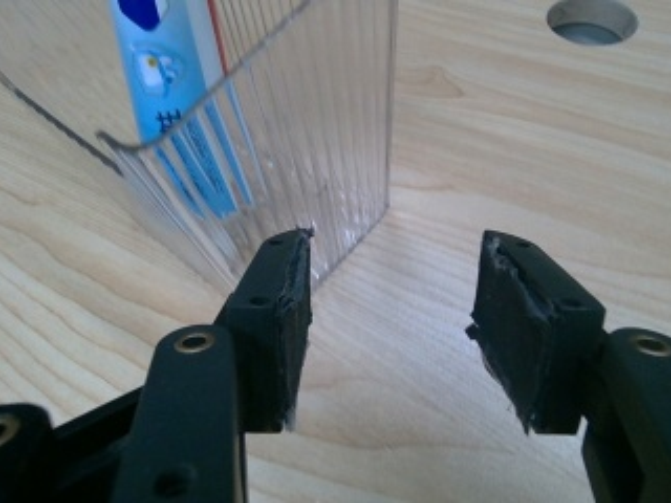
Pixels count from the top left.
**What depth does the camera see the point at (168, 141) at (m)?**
The camera is 0.094 meters from the point at (168, 141).

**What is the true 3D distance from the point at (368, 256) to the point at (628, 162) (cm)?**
Approximately 12.7 centimeters.

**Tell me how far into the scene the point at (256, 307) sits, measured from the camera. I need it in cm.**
I'd estimate 7.4 centimeters.

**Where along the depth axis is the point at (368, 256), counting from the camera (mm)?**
It's 194 millimeters away.

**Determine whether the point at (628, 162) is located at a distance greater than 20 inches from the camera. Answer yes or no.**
no

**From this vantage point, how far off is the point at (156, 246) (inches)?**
I'd estimate 8.4 inches.

